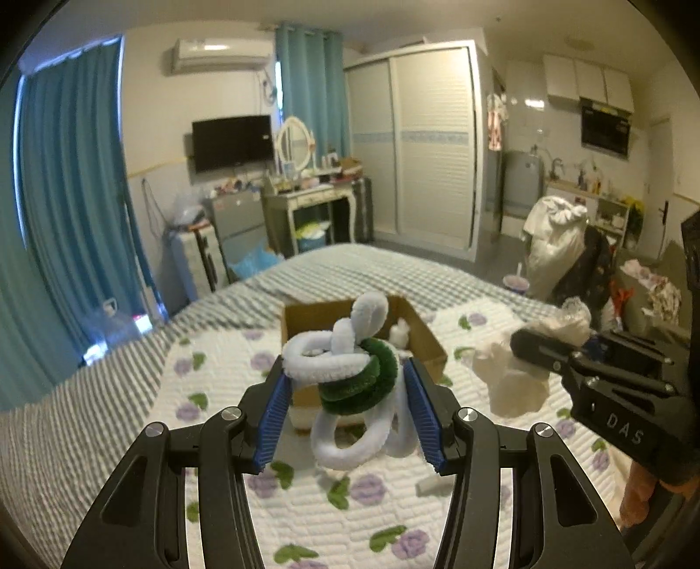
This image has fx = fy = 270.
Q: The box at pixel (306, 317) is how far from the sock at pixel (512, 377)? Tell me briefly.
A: Estimated: 0.37 meters.
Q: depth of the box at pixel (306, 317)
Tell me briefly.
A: Its depth is about 0.47 meters.
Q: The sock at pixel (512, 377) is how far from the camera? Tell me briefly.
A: Its depth is about 0.13 meters.
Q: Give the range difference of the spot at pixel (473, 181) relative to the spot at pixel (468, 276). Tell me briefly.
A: 1.30 meters.
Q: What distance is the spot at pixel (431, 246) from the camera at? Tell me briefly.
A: I'd say 2.57 meters.
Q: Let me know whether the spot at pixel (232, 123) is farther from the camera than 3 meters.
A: no
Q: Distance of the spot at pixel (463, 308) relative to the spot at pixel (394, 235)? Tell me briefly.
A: They're about 2.34 meters apart.
